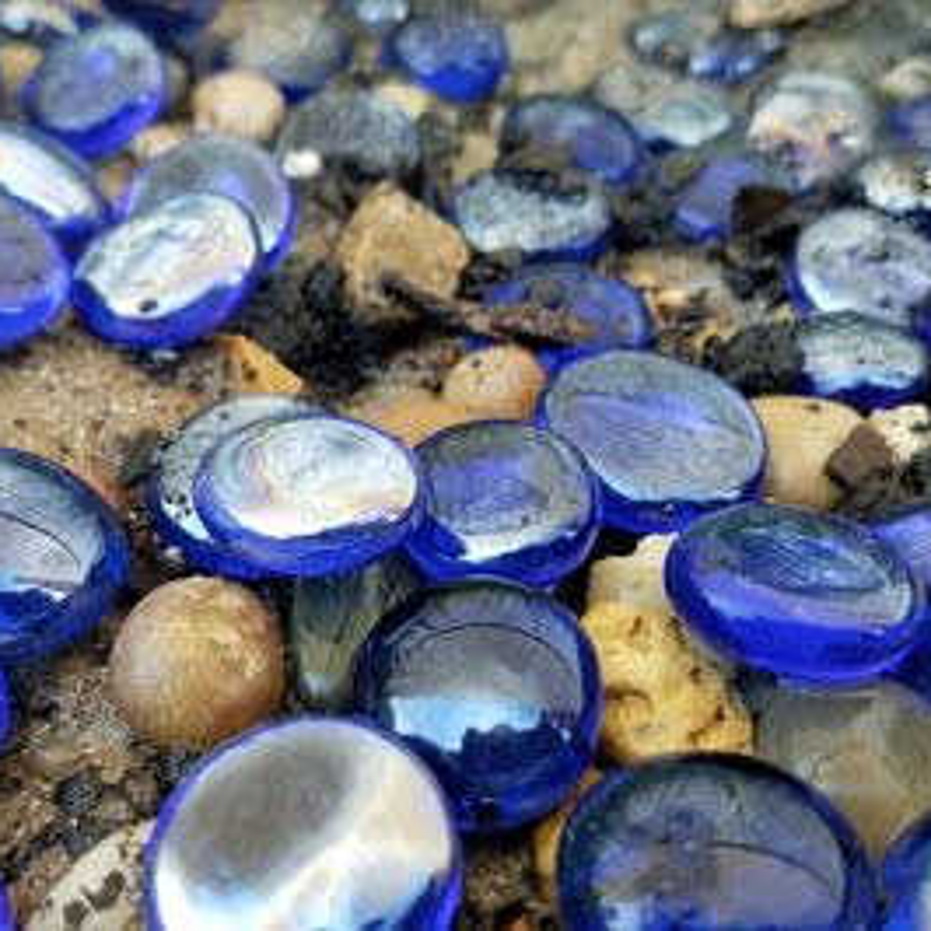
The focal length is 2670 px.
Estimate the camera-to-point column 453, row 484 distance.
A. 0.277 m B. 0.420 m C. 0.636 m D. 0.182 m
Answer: D. 0.182 m
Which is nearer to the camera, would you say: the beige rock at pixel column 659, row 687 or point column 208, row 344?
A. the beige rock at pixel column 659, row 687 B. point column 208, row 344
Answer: A. the beige rock at pixel column 659, row 687
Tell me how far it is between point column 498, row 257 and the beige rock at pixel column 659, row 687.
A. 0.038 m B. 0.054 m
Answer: B. 0.054 m
